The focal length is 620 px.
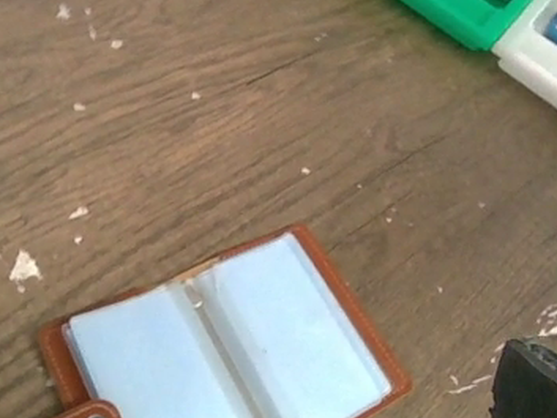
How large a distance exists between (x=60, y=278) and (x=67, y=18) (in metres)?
0.19

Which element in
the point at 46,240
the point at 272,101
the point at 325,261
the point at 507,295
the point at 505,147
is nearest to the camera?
the point at 46,240

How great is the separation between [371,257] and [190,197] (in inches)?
4.32

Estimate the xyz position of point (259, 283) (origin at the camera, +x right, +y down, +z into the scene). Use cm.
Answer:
(-1.1, 3.8, 32.3)

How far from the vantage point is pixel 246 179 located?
371 mm

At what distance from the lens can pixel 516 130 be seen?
46.9cm

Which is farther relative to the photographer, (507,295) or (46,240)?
(507,295)

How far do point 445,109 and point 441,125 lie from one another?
0.061 ft

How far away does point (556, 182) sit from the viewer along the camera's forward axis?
1.474 feet

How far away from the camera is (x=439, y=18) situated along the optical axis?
48.7 cm

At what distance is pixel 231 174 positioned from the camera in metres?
0.37

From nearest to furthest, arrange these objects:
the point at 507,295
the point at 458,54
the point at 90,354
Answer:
the point at 90,354, the point at 507,295, the point at 458,54

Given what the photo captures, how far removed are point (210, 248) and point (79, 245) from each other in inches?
2.76

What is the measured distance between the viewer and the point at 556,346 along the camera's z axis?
373mm

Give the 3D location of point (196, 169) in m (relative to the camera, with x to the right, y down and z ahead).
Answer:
(-0.049, -0.024, 0.363)

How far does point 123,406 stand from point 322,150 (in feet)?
0.68

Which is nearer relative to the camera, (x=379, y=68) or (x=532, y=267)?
(x=532, y=267)

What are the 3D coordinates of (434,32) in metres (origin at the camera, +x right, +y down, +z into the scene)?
(0.126, -0.144, 0.509)

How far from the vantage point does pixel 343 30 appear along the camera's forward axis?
1.559 ft

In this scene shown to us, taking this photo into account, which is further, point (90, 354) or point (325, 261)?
point (325, 261)

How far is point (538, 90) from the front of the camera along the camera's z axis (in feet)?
1.60

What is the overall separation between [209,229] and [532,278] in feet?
0.66

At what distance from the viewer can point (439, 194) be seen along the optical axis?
0.41 metres
